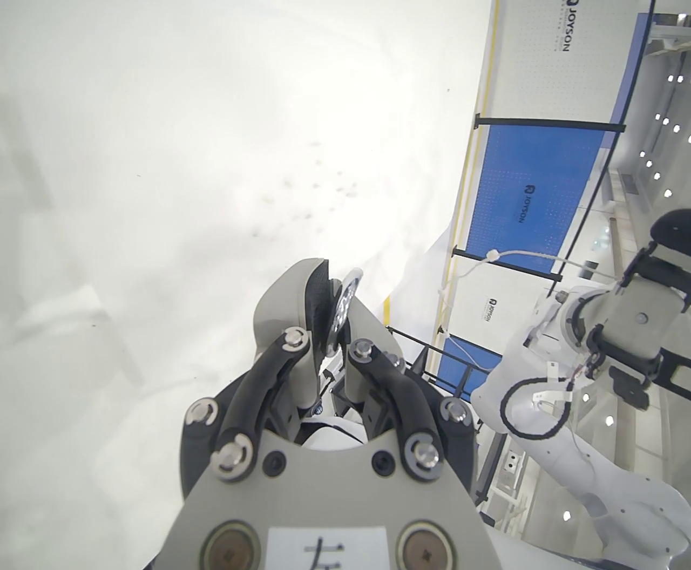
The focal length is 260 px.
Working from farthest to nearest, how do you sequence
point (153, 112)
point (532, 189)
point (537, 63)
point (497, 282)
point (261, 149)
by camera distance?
point (497, 282), point (532, 189), point (537, 63), point (261, 149), point (153, 112)

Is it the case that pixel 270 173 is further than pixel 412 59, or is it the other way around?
pixel 412 59

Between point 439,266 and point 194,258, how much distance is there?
11.572ft

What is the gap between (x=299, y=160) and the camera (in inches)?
7.38

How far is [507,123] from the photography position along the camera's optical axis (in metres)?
2.329

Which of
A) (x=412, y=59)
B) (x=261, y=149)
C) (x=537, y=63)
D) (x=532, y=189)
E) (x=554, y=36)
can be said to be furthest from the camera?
(x=532, y=189)

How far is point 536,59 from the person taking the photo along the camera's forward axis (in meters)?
1.921

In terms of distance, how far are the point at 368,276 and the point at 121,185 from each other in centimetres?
28.9

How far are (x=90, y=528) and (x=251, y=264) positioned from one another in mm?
220

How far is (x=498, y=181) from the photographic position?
266.2 centimetres

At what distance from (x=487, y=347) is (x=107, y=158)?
4894mm

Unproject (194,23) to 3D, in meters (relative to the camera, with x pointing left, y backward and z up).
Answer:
(0.065, -0.108, 0.121)

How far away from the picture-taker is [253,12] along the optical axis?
0.126 metres

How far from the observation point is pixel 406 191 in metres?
0.353

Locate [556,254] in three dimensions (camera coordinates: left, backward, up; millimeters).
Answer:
(-2385, -2681, 344)

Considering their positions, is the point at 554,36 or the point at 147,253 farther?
the point at 554,36

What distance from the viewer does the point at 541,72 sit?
1956 mm

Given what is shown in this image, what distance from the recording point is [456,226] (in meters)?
3.211

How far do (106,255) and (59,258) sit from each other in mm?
18

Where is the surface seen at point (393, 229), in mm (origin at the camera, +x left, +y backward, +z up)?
(-82, -366, 80)

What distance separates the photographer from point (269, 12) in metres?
0.132

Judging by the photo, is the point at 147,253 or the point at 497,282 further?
the point at 497,282

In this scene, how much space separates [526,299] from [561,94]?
225.5 centimetres
